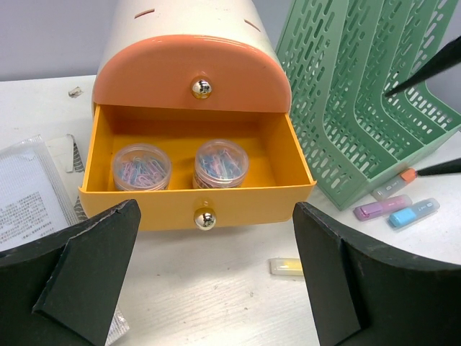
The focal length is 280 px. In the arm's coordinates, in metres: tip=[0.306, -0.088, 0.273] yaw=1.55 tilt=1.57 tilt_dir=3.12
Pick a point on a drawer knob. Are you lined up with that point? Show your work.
Drawer knob: pixel (205, 218)
Going straight down, the gripper lands at: (185, 318)
Offset right in the picture ~ 0.006 m
Offset up in the picture ~ 0.060 m
Picture right, in the arm's axes = (cos(yaw), sin(yaw)) = (cos(1.55), sin(1.55)) = (0.021, 1.000)
Picture up, in the arm's axes = (-sin(yaw), cos(yaw)) = (-1.000, 0.021)
Move = offset right * picture right + offset up * picture up = 0.006 * (0.021, 1.000) + 0.060 * (-1.000, 0.021) = (-0.060, 0.007) m
Goal = tip + move = (0.306, -0.088) + (-0.060, 0.007) = (0.246, -0.081) m
Distance to move = sqrt((-0.060)**2 + 0.007**2) = 0.060 m
Lined up (within 0.02 m)? 0.060 >= 0.02, so no
